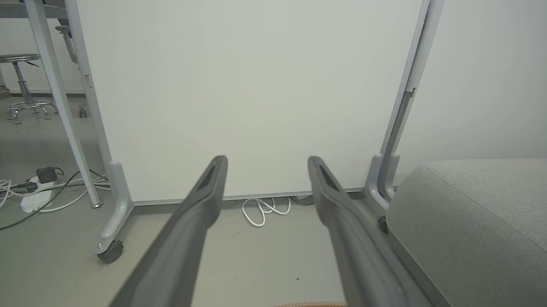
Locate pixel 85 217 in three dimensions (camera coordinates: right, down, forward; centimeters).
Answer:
(-70.8, 24.3, 77.6)

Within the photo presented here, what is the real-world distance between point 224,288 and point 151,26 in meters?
0.73

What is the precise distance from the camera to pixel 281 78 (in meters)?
0.65

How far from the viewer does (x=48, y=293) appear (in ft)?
1.72

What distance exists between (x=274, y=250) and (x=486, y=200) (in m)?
0.57

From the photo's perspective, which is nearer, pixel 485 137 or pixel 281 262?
pixel 281 262

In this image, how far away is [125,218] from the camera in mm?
709

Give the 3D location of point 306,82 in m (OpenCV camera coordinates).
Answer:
(0.106, -0.228, 0.670)

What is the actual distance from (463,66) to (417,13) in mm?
288

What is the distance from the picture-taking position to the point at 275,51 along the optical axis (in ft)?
2.01

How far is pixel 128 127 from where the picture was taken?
2.107 feet

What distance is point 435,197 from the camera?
0.51 meters

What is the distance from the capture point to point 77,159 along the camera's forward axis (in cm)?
76.0

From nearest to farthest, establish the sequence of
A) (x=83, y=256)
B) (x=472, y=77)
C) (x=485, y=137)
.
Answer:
(x=83, y=256)
(x=472, y=77)
(x=485, y=137)

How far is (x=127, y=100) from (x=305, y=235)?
72.6cm

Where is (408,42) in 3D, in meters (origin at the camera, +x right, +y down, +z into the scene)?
(0.441, -0.363, 0.664)

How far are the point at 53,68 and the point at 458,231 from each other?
1214 millimetres

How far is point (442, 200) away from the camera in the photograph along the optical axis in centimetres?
48.9

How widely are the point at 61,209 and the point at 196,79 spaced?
30.42 inches

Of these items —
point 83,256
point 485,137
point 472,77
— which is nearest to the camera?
point 83,256

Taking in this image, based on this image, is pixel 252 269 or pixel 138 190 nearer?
pixel 252 269

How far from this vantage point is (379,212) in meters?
0.89

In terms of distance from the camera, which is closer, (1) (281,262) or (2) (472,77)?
(1) (281,262)
